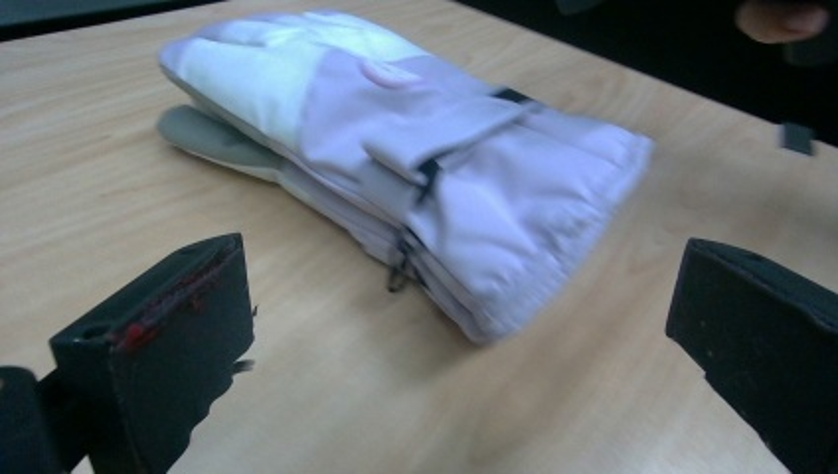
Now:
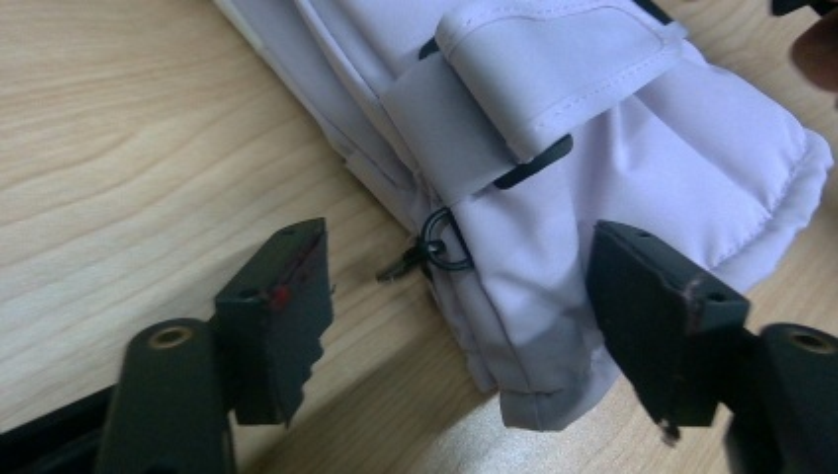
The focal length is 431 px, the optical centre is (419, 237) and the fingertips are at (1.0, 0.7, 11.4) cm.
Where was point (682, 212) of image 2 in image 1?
[562, 220]
